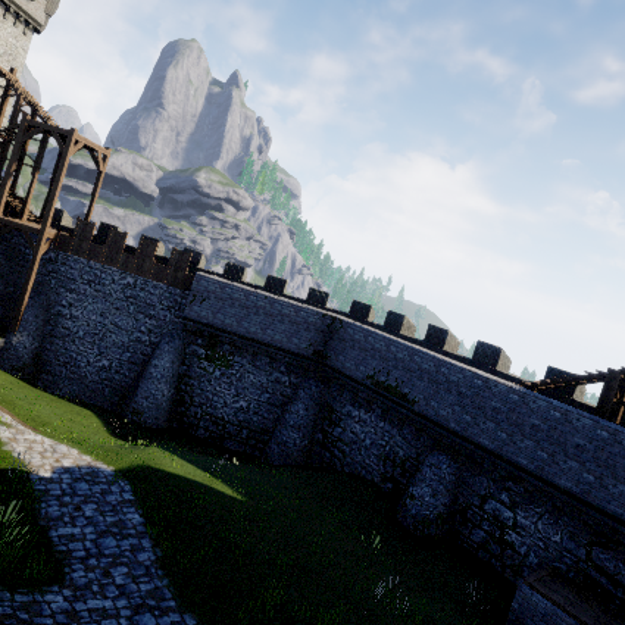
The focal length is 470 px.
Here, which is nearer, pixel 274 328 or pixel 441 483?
pixel 441 483

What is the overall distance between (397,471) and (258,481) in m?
6.34

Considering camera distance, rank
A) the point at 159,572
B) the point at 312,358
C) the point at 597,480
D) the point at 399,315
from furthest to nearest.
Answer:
the point at 399,315, the point at 312,358, the point at 597,480, the point at 159,572

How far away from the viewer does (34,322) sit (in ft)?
87.7

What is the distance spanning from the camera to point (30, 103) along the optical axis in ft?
90.3

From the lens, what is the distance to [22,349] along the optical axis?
2637cm

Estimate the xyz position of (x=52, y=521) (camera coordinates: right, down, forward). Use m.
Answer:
(-7.05, 5.59, 13.00)

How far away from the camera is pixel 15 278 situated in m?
27.3

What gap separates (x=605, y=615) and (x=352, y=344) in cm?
1371

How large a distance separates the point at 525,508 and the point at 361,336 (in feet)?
33.0

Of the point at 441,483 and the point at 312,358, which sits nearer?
the point at 441,483

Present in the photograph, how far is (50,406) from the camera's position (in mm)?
22770

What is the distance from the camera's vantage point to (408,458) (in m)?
21.7

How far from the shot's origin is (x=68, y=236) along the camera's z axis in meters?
26.9

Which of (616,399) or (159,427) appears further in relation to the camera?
(159,427)

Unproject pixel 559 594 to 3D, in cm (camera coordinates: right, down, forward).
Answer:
(753, 857, 1535)

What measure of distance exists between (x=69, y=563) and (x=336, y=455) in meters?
14.9

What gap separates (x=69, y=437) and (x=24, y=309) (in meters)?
11.4

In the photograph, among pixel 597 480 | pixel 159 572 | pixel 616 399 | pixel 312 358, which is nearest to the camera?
pixel 159 572

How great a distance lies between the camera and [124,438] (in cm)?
2356

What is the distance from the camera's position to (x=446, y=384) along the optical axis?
20306mm

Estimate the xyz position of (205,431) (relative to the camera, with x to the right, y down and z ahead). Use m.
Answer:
(-6.14, 6.68, 27.19)

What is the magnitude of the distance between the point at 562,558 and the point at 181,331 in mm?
20164
